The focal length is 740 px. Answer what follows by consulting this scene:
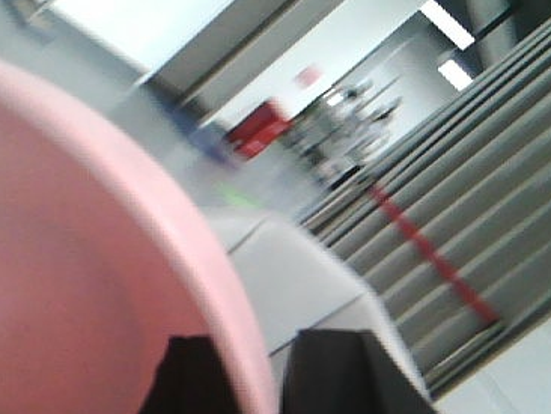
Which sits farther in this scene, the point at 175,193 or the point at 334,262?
the point at 334,262

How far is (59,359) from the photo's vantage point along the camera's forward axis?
0.528ft

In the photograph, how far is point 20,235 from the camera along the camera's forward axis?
15.3cm

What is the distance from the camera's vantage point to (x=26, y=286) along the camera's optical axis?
15.6 cm

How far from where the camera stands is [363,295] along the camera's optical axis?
990 mm

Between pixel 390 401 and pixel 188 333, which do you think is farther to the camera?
pixel 188 333

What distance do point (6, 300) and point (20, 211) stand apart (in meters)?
0.02

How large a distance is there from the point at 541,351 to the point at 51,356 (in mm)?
2876

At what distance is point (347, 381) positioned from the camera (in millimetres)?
107

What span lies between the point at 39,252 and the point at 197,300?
7.2 cm

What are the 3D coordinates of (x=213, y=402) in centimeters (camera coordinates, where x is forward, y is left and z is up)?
(10.2, 0.9, -2.7)

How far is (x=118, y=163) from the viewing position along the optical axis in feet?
0.33

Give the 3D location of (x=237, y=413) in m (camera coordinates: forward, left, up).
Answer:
(0.100, 0.005, -0.028)

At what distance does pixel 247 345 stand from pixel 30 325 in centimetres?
8.0

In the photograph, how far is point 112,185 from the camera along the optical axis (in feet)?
0.32

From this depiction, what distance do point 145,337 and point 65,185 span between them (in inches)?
1.44

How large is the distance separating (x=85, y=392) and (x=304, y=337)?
0.219 ft

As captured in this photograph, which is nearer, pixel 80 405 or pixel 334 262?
pixel 80 405

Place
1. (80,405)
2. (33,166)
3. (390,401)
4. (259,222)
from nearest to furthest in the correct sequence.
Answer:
(390,401), (33,166), (80,405), (259,222)

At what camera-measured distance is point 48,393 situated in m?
0.16

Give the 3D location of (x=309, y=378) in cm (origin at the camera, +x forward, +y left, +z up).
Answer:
(10.7, -0.5, -2.5)

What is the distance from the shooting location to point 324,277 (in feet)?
3.19

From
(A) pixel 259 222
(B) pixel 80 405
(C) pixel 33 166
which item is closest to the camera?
(C) pixel 33 166
